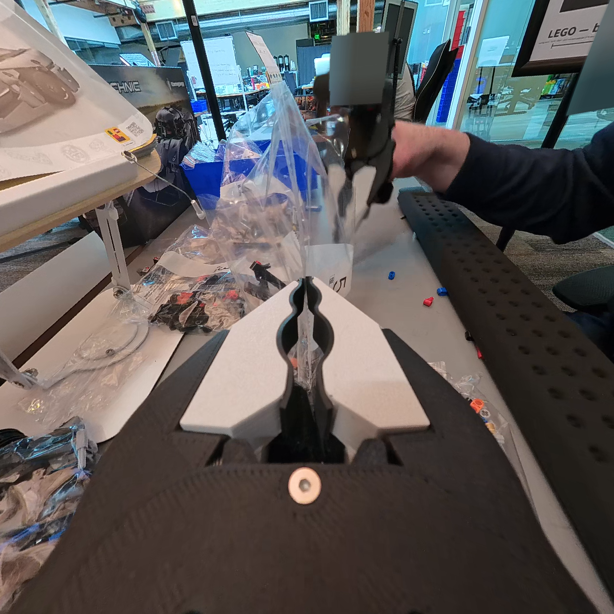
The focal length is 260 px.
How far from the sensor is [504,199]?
37.4cm

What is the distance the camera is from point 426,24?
425.2 cm

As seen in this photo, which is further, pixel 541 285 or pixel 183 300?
pixel 541 285

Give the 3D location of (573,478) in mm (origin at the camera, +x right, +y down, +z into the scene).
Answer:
(173, 111, 167)

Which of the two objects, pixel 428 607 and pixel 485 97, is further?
pixel 485 97

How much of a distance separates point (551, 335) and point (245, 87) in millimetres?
6392

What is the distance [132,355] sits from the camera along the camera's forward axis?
288 mm

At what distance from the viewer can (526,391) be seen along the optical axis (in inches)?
8.24

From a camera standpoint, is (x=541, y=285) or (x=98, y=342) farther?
(x=541, y=285)

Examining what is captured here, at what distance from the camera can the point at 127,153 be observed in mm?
254

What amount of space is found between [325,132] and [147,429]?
0.971 feet

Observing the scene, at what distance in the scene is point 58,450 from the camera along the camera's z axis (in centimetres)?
20.1

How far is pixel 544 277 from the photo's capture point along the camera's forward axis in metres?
1.454

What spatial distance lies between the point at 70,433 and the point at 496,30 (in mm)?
5546

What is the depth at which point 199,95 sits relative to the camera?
15.518ft

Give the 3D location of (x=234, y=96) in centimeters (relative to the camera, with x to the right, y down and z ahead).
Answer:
(-139.2, -405.8, 497.2)

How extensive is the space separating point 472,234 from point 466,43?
15.770 feet

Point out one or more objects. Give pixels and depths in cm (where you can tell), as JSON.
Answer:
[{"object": "white paper tag", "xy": [335, 269], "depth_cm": 17.4}, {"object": "clear plastic bag", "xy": [275, 172]}, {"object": "white stand", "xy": [114, 252], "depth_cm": 30.9}, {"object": "black perforated board", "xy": [518, 299], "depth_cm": 28.5}, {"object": "instruction booklet", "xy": [63, 109], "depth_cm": 23.7}]
